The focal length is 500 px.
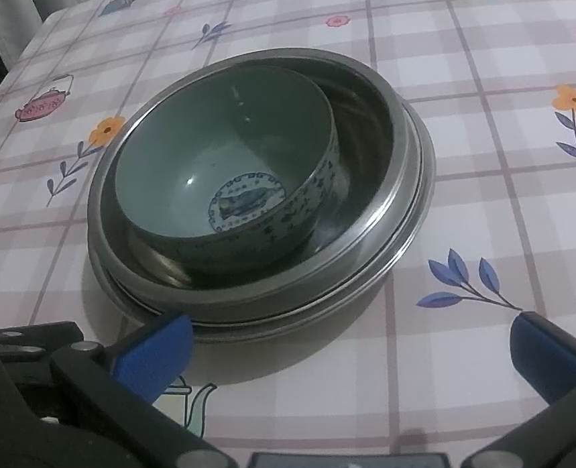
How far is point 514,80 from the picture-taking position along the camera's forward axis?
1.037 feet

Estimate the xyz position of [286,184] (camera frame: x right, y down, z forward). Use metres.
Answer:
(-0.001, -0.027, 0.275)

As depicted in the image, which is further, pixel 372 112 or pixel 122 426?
pixel 372 112

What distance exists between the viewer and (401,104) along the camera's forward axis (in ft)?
0.77

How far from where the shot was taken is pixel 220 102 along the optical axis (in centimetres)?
28.0

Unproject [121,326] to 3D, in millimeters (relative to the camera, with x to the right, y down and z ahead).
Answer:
(-96, 53, 273)

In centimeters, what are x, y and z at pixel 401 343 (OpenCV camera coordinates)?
(5.2, 5.1, 22.5)

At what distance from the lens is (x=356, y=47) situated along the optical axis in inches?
15.19

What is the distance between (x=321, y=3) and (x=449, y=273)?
328 millimetres

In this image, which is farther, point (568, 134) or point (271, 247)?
point (568, 134)

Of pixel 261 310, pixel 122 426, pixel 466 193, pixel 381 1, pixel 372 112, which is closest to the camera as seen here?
pixel 122 426

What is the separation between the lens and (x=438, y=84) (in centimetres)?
33.2

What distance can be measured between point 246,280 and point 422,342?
0.282 feet

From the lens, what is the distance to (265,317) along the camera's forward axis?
7.98 inches

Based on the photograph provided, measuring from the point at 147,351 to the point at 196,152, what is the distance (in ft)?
0.62

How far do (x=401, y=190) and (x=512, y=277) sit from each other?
0.08 metres

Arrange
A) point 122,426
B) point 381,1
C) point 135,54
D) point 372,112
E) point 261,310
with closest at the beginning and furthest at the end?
point 122,426
point 261,310
point 372,112
point 381,1
point 135,54

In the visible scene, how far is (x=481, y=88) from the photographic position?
1.046 feet

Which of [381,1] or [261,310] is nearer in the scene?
[261,310]

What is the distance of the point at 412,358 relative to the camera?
0.22 metres

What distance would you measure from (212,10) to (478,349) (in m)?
0.45

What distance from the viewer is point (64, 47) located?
1.853ft

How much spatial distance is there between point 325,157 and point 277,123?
0.07 meters
